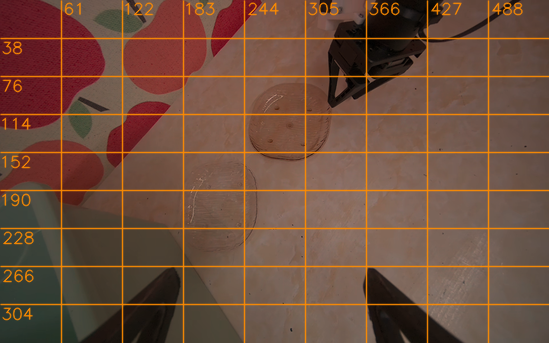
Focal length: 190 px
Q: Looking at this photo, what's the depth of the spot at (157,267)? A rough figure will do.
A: 10 inches
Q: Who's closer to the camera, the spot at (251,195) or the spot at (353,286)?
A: the spot at (353,286)
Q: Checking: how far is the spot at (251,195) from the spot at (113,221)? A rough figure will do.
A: 8 inches
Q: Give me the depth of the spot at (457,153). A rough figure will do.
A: 11 inches
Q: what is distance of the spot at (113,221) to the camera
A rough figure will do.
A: 10 inches
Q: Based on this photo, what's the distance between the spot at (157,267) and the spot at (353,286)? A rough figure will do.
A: 10 inches
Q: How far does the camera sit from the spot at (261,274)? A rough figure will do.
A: 12 inches
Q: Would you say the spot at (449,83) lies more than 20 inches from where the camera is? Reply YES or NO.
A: NO
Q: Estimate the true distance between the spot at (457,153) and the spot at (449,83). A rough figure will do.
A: 4 inches
